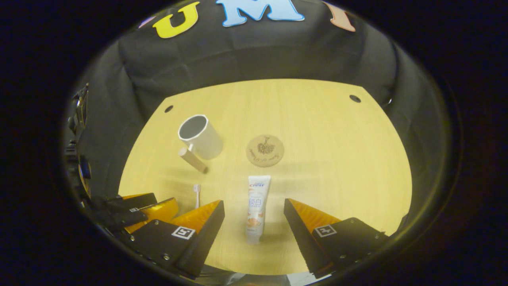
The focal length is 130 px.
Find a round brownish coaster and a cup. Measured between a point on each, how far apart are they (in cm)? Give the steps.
Round brownish coaster: pixel (265, 147), depth: about 30.5 cm
Cup: pixel (198, 135), depth: about 23.8 cm
Offset in the image plane: about 13.8 cm
Depth offset = 30.5 - 23.8 = 6.7 cm
Straight-line distance = sqrt(offset in the image plane^2 + depth offset^2) = sqrt(13.8^2 + 6.7^2) = 15.3 cm
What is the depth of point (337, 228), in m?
0.065
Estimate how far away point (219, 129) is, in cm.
37.0
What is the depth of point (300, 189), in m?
0.241
